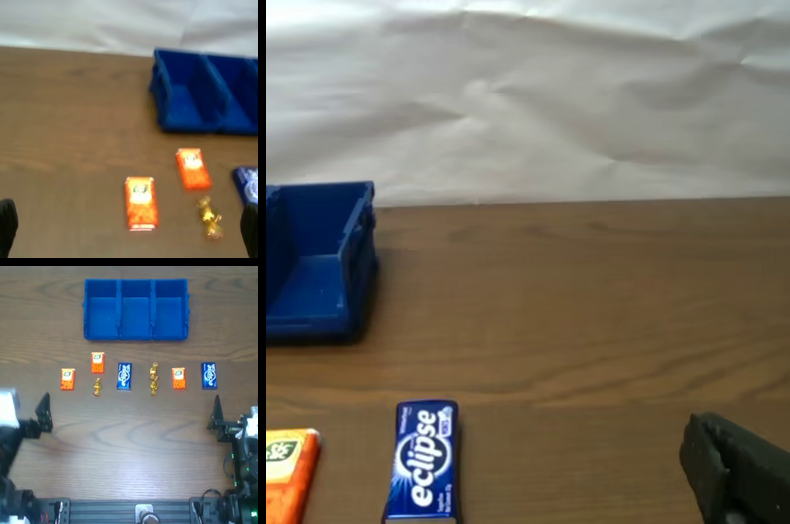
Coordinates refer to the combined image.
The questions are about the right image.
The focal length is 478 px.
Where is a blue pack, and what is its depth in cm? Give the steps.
Location: (422, 459)
Opposite edges: (393, 462), (457, 462)
Apparent size = 457 - 393 = 64 px
Actual size ≈ 3.5 cm
Distance = focal length × actual size / apparent size = 478 × 3.5 / 64 = 26.1 cm
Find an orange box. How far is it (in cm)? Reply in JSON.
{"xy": [279, 469], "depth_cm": 26.4}
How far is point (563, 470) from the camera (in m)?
0.277
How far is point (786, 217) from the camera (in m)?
0.562
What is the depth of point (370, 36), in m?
0.503
